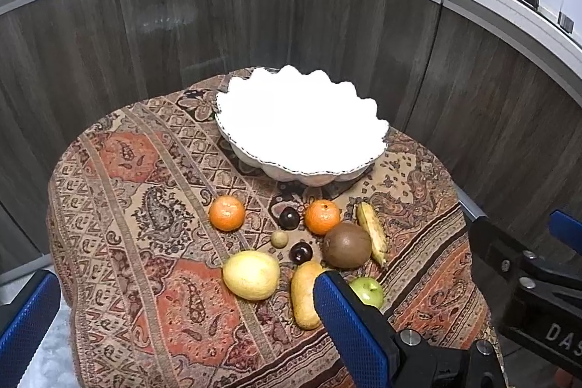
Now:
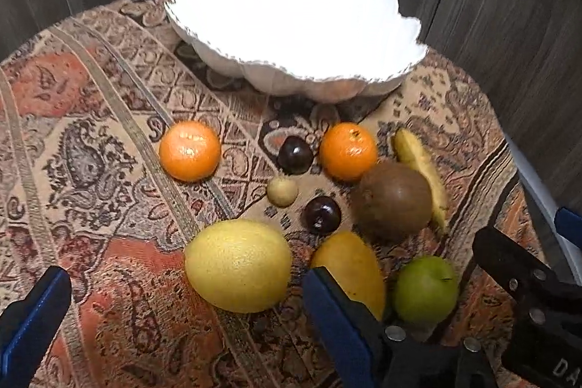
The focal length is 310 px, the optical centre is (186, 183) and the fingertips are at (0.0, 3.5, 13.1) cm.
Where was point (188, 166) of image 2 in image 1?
[226, 222]
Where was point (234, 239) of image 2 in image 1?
[249, 261]
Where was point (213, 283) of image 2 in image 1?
[236, 285]
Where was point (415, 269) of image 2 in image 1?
[355, 283]
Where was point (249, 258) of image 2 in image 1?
[257, 269]
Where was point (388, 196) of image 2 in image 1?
[338, 243]
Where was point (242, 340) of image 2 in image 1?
[251, 318]
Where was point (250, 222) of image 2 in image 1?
[259, 254]
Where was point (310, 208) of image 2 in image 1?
[294, 249]
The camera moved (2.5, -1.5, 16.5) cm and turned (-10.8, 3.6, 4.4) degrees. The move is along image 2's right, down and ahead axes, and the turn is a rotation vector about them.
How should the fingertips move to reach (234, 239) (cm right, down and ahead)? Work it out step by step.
Same point in image 1: (249, 261)
Lens distortion: too large to triangulate
Estimated depth ~ 16.0 cm
Right of the camera = (x - centre x) * depth / focal length = (234 - 186) * 16.0 / 310 = 2.5 cm
Down from the camera = (y - centre y) * depth / focal length = (239 - 183) * 16.0 / 310 = 2.9 cm
Offset = (right, down, depth) - fingertips = (2.5, 2.9, 16.0) - (0.0, 3.5, 13.1) = (2.5, -0.6, 2.9) cm
Between the fingers? no
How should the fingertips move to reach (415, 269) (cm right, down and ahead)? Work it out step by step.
Same point in image 1: (355, 283)
Lens distortion: too large to triangulate
Estimated depth ~ 15.0 cm
Right of the camera ~ 14.4 cm
Down from the camera ~ 5.4 cm
Offset = (right, down, depth) - fingertips = (14.4, 5.4, 15.0) - (0.0, 3.5, 13.1) = (14.4, 1.9, 1.9) cm
Between the fingers? no
